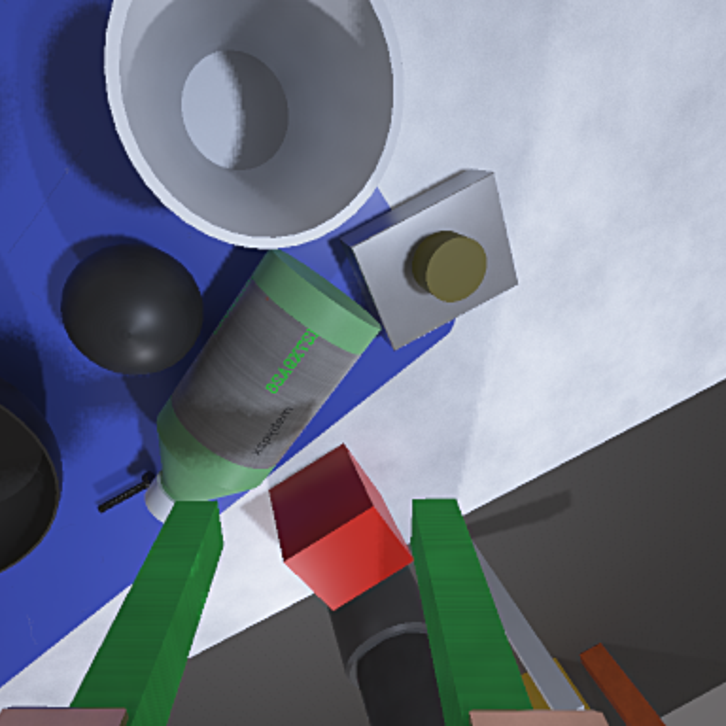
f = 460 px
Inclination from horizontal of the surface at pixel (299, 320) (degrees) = 24
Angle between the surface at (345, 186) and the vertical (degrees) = 6
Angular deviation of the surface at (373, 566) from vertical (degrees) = 90
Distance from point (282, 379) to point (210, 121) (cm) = 11.5
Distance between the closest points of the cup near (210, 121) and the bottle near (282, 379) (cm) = 2.4
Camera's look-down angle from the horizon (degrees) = 57
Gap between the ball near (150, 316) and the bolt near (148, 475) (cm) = 8.1
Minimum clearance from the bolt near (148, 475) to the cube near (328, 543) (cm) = 6.8
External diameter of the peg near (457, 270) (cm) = 3.2
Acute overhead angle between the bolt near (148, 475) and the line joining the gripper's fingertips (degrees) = 23
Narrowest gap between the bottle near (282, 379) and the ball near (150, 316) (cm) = 0.5
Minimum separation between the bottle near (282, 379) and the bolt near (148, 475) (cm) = 1.1
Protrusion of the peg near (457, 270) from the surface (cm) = 1.7
